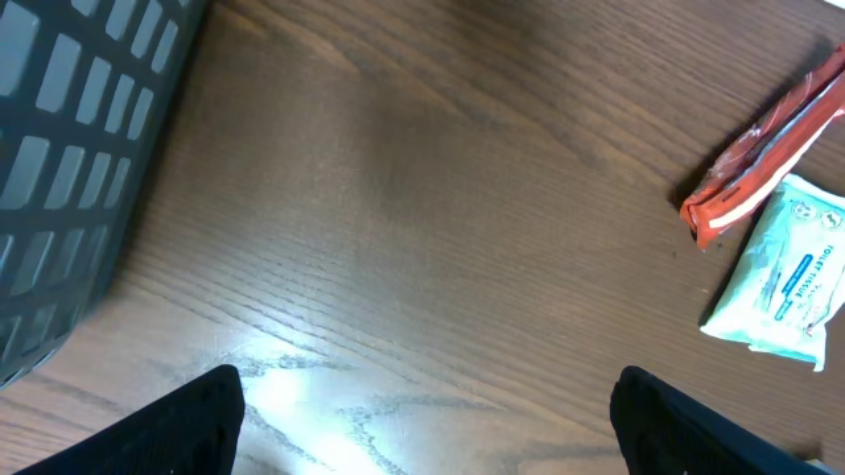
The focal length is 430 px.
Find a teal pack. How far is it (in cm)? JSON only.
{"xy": [782, 298], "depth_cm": 30.1}
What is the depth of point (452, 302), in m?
0.294
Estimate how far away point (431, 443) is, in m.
0.297
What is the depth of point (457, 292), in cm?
29.4
